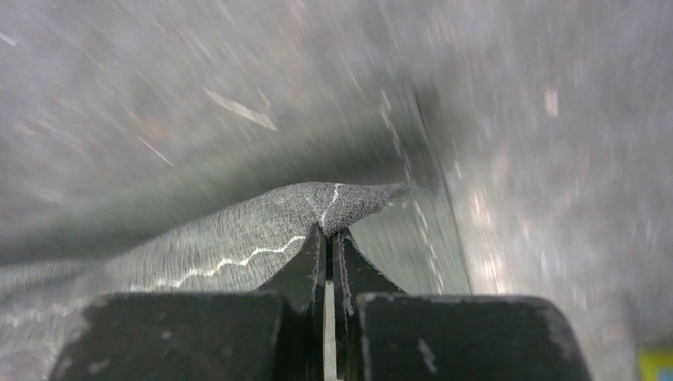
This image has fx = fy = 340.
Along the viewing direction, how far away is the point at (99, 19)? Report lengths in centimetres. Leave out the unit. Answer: 32.7
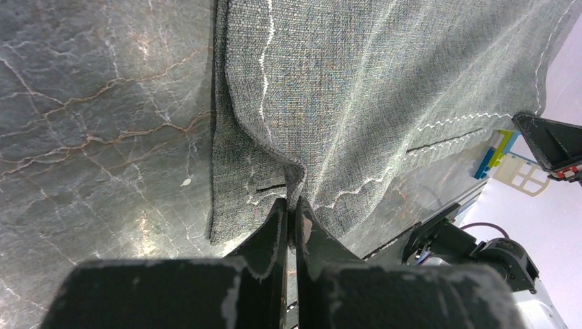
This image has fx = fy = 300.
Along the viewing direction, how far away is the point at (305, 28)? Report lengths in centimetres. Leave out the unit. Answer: 12.7
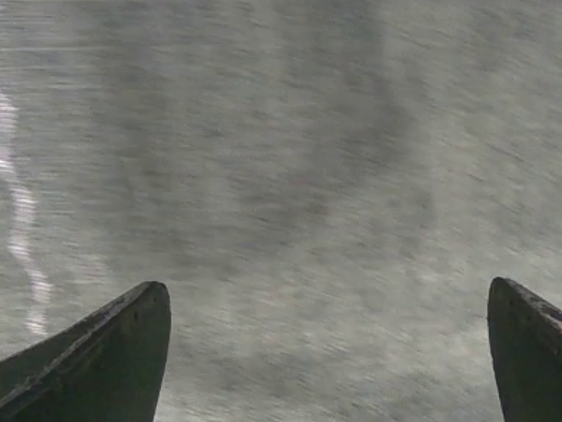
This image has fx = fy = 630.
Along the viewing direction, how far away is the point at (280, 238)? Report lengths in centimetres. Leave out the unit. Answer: 17.1
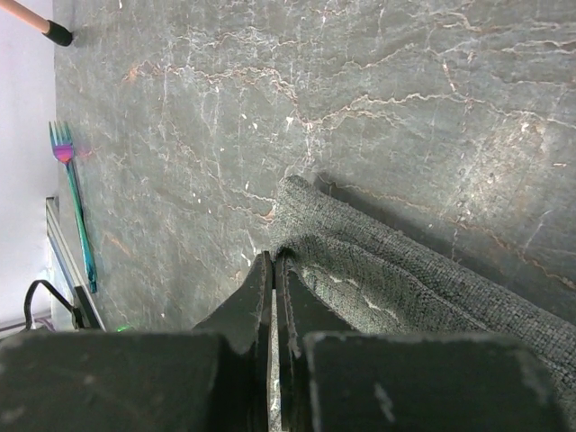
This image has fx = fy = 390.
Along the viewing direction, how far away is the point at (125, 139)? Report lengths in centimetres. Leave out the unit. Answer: 33.9
